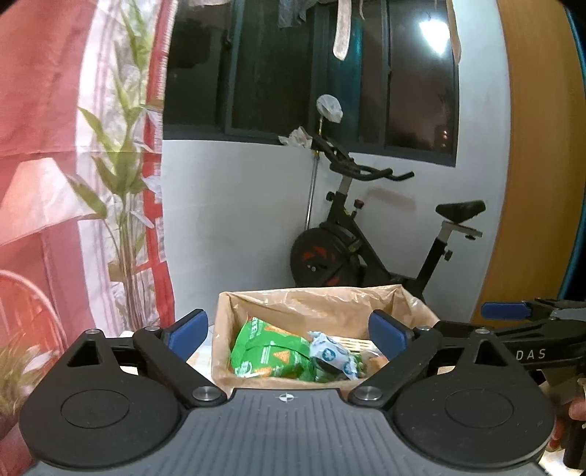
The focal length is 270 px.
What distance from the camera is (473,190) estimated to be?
45.31 inches

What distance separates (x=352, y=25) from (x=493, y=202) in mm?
1576

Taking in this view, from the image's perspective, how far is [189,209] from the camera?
1181mm

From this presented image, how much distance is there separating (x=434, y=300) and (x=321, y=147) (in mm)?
1054

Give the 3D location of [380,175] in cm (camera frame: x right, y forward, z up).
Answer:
(39.0, 106.2, 30.2)

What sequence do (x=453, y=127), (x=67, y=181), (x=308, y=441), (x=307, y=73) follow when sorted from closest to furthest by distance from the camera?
(x=308, y=441) → (x=67, y=181) → (x=453, y=127) → (x=307, y=73)

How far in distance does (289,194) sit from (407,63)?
3.818ft

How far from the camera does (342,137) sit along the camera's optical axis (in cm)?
175.5

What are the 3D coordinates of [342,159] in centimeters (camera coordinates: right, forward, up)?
(29.5, 135.0, 46.0)

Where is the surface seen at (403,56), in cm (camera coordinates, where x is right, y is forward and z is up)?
(74.4, 130.0, 121.1)

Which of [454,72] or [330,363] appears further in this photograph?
[454,72]

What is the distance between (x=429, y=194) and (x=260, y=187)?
0.93 meters

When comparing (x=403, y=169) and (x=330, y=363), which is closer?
(x=330, y=363)

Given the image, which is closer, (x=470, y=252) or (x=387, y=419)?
(x=387, y=419)

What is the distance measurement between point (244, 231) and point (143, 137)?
2.902ft

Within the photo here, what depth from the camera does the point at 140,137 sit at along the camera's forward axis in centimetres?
61.7

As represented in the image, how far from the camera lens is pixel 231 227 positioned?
4.577ft

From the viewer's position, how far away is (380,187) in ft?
4.97

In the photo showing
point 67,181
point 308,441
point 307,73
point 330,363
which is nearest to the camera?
point 308,441

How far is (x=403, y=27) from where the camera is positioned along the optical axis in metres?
1.22

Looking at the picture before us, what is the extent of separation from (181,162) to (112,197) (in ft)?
1.98

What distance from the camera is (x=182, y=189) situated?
1127mm

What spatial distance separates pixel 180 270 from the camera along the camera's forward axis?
121.6 centimetres
